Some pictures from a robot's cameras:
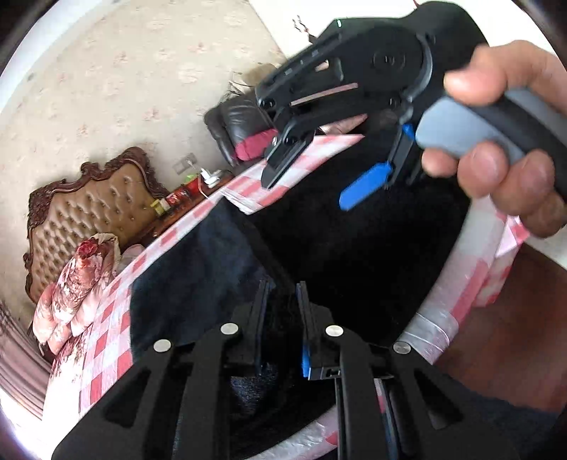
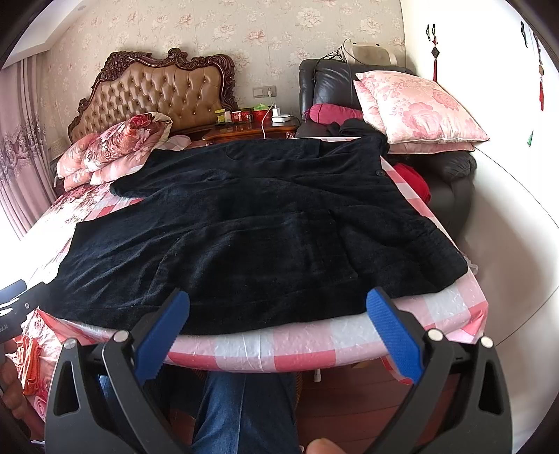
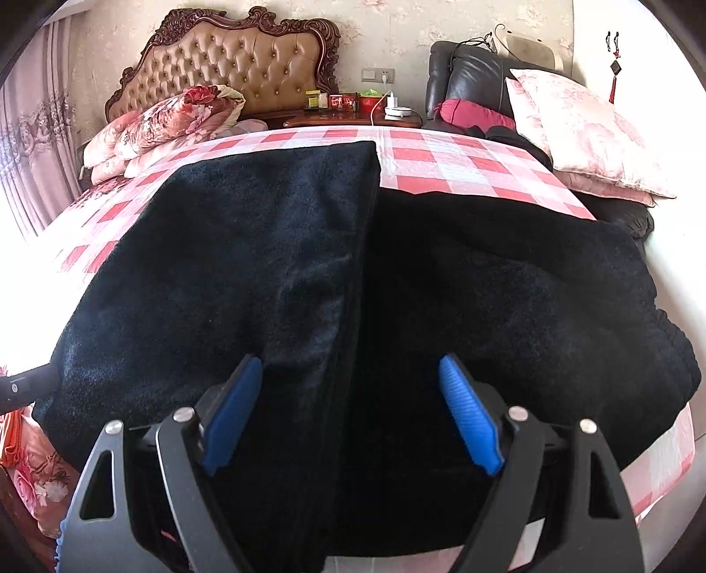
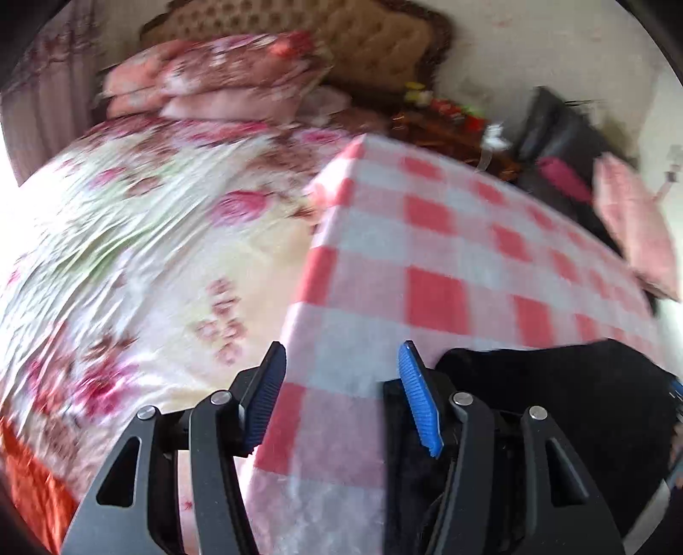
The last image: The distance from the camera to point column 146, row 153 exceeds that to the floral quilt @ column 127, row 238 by 21.8 centimeters.
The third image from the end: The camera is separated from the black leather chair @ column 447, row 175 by 73.0 centimeters.
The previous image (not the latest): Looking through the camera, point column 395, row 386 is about 11.4 centimeters away.
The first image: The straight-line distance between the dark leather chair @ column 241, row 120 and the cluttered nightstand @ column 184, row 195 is 60.1 centimeters.
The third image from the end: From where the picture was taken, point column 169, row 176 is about 50.2 centimeters away.
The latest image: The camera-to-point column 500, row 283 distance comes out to 22.5 centimeters.
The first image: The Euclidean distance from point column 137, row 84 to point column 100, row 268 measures 132.6 centimeters.
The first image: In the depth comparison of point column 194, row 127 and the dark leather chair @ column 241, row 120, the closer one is the dark leather chair @ column 241, row 120.
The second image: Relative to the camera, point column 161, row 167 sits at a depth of 56.1 centimeters.
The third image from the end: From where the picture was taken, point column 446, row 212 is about 73.6 centimeters away.
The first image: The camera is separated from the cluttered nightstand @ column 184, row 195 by 131.4 centimeters.
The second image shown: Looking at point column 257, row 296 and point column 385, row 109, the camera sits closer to point column 257, row 296.
